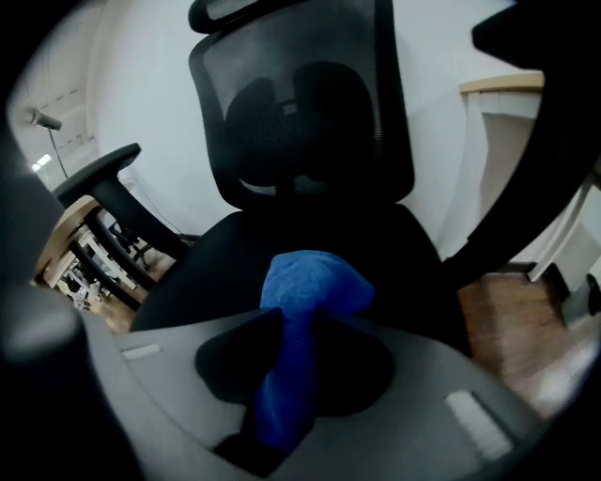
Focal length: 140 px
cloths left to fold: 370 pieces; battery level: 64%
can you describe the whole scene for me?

a grey gripper with black fingers is in front of a black office chair with a mesh back, and there's a bunched-up blue cloth at the fingers. behind the chair is a plain white wall, with some wooden floor and bits of furniture off to the sides. the view is rounded and dark at the edges, like a fisheye lens.

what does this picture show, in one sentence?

it shows a gripper with a blue cloth at its fingers, facing a black mesh-backed office chair in a room with white walls.

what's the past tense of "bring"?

brought

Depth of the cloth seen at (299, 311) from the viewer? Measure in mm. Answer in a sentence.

That's 97mm.

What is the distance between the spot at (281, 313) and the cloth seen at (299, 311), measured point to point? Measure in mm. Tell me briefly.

approx 13mm

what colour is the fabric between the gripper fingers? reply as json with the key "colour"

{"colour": "blue"}

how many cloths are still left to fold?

there are 370 pieces left to fold.

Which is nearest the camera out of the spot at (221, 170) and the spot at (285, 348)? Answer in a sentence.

The closer one is the spot at (285, 348).

